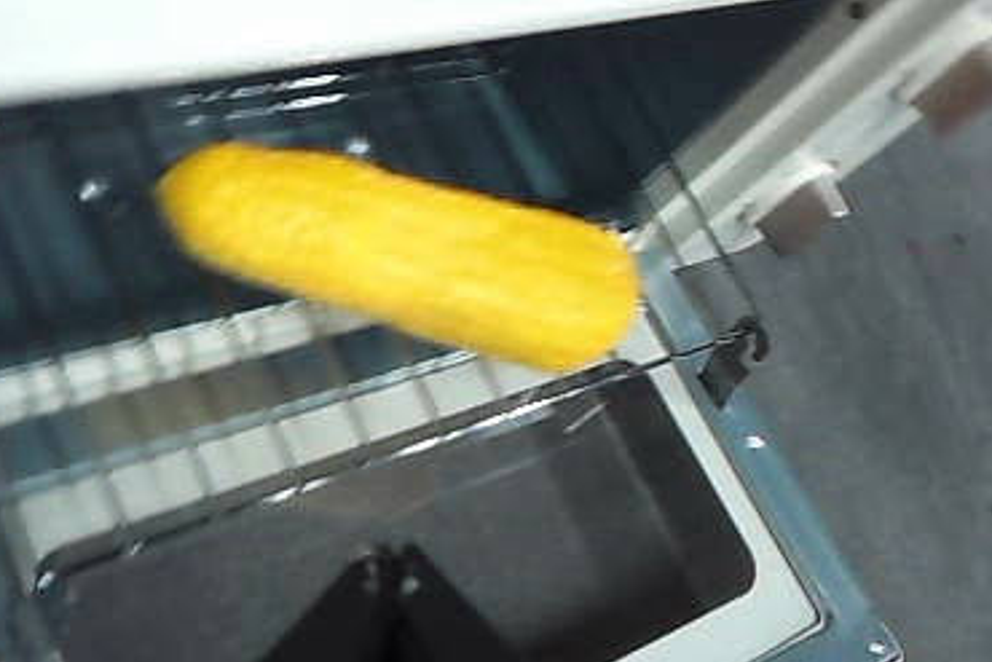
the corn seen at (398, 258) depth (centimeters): 28.3
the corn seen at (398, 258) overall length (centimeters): 12.7
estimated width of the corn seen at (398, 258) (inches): 1.4
